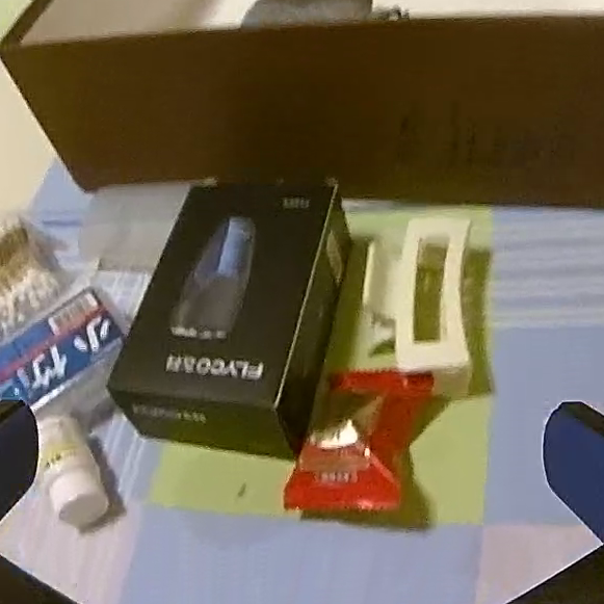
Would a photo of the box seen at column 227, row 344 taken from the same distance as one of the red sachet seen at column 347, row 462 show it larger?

yes

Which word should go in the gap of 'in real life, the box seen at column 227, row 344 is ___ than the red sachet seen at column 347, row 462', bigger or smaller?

bigger

